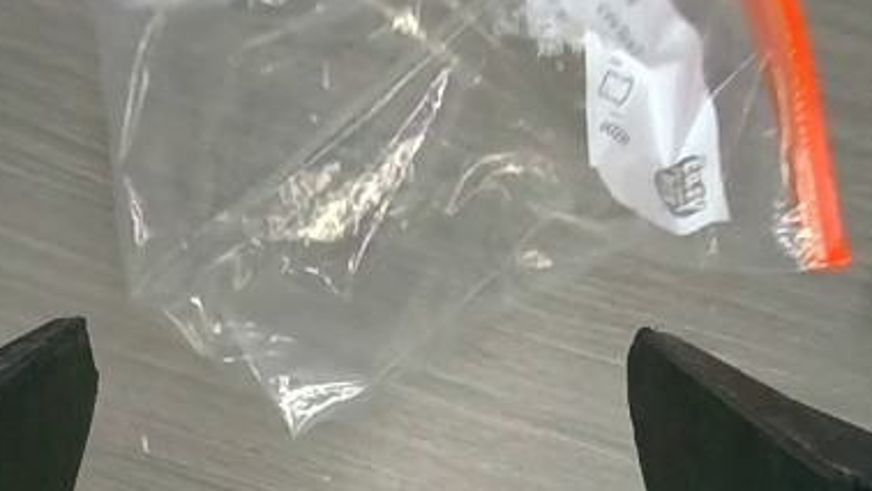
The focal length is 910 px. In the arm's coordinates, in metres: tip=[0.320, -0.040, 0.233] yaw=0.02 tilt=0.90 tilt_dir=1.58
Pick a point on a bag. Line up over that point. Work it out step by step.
Bag: pixel (476, 51)
Spot straight below the gripper: (358, 295)
Offset right in the picture ~ 0.046 m
Offset up in the picture ~ 0.098 m
Picture right, in the arm's axes = (cos(yaw), sin(yaw)) = (cos(0.02), sin(0.02)) = (1.000, 0.020)
Picture up, in the arm's axes = (-sin(yaw), cos(yaw)) = (-0.020, 1.000)
Move = offset right * picture right + offset up * picture up = 0.046 * (1.000, 0.020) + 0.098 * (-0.020, 1.000) = (0.044, 0.099) m
New position = tip + move = (0.320, -0.040) + (0.044, 0.099) = (0.364, 0.059) m
Distance to move = sqrt(0.044**2 + 0.099**2) = 0.108 m
Lined up before moving (within 0.02 m)? 0.108 >= 0.02, so no
